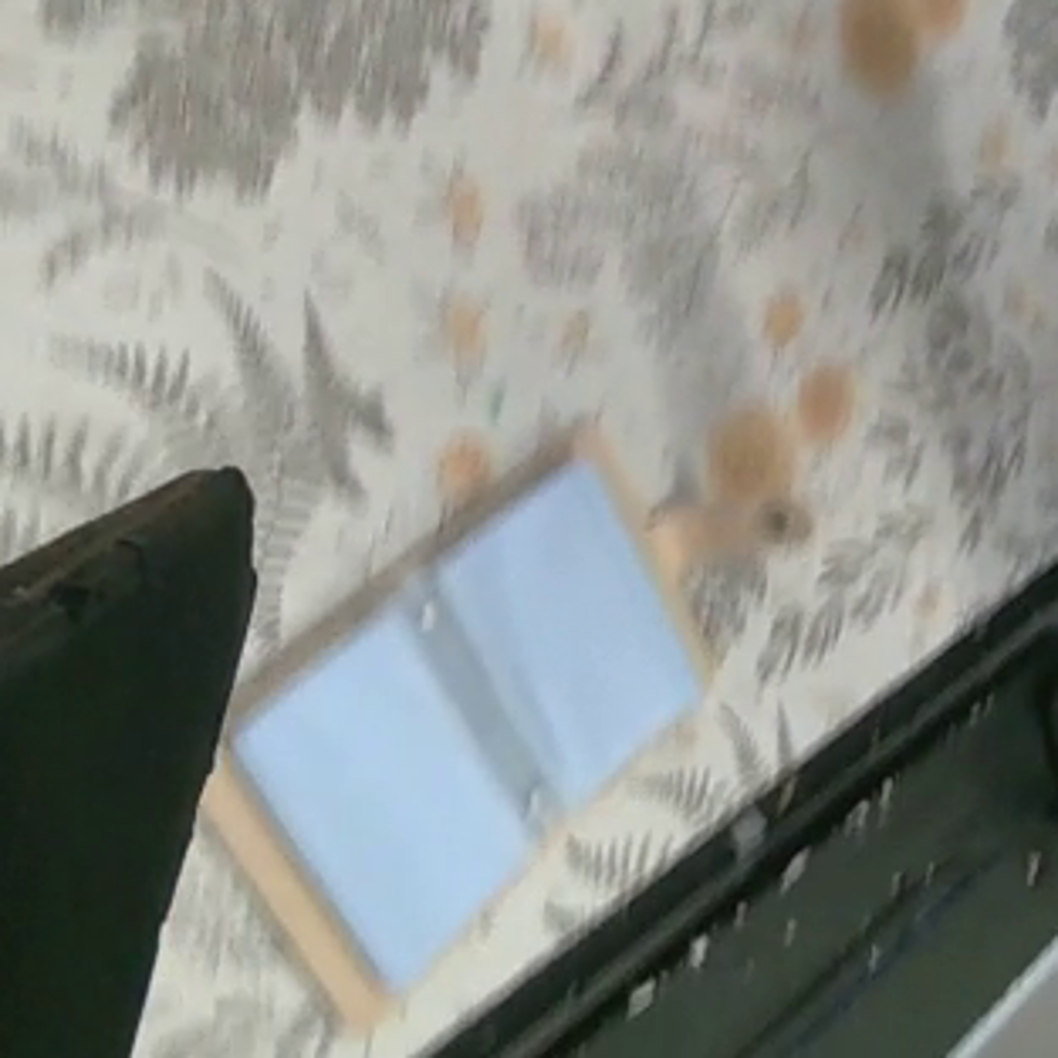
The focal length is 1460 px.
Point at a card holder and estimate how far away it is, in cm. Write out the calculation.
Location: (474, 694)
Edges: (258, 893), (672, 566)
Size in the image = sqrt((672 - 258)**2 + (893 - 566)**2) = 528 px
Actual size ~ 16.0 cm
Distance from the camera = focal length * actual size / size in the image = 1460 * 16.0 / 528 = 44.2 cm
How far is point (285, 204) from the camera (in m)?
0.396
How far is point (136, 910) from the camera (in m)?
0.119
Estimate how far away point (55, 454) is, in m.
0.357
